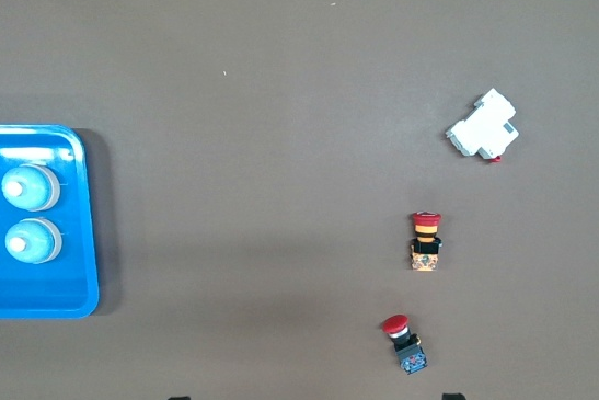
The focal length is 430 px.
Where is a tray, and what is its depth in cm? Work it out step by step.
Position in the image: (59, 287)
Endpoints: (45, 125), (45, 318)
Apparent size = 318 - 125 = 193 px
Physical size: about 26.0 cm
Depth = focal length * physical size / apparent size = 430 * 26.0 / 193 = 57.9 cm
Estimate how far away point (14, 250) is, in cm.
55.8
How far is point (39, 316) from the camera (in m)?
0.58
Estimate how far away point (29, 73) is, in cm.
56.5
